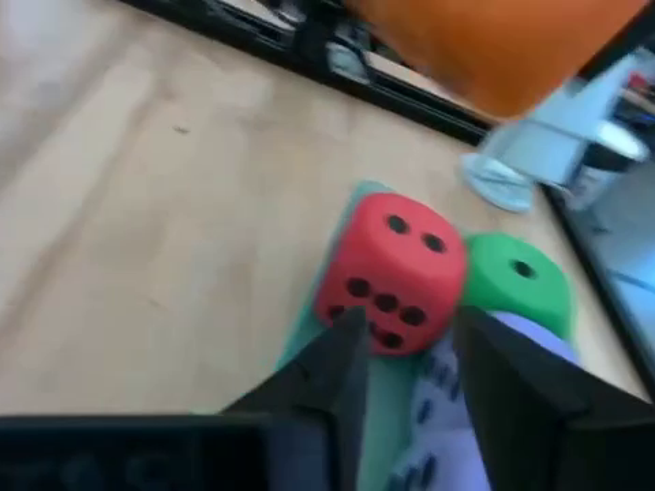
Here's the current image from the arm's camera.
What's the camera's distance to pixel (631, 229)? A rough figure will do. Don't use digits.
Two hundred fifty-one centimetres.
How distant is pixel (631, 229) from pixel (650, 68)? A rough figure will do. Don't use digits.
Ninety-eight centimetres.
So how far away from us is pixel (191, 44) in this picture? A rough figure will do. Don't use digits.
Forty-nine centimetres.
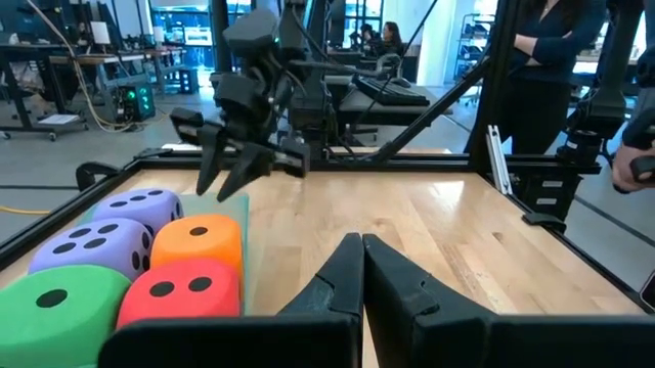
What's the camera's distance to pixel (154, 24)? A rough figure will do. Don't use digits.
Four hundred fifty-nine centimetres.
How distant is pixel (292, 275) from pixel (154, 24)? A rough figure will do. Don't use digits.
Five hundred forty-two centimetres.
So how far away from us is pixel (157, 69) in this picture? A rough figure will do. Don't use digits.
Four hundred eighty-five centimetres.
